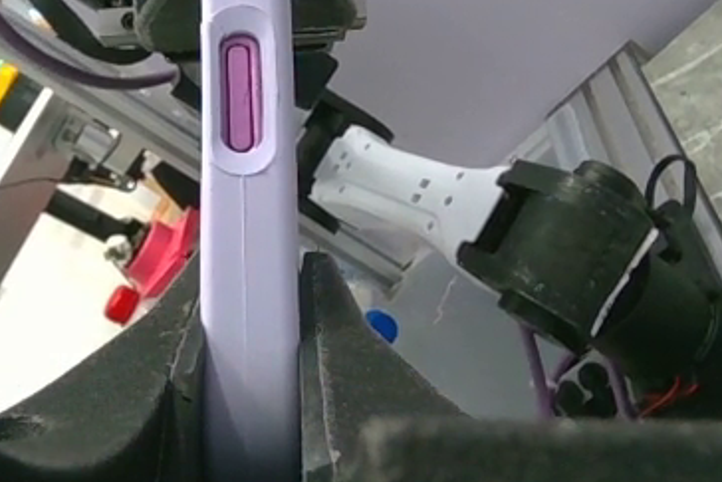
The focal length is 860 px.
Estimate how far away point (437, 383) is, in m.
0.665
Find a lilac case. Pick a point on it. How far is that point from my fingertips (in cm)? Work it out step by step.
Where the fingertips would meet: at (269, 267), depth: about 14.9 cm
Lilac case: at (248, 187), depth: about 11.1 cm
Ahead = object depth - fingertip depth = 11.1 - 14.9 = -3.8 cm
Right of the fingertips: about -0.1 cm
Down from the fingertips: about -1.5 cm
Straight-line distance = sqrt(ahead^2 + right^2 + down^2) = sqrt((-3.8)^2 + (-0.1)^2 + (-1.5)^2) = 4.1 cm
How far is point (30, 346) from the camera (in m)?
2.905
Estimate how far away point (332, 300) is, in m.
0.115
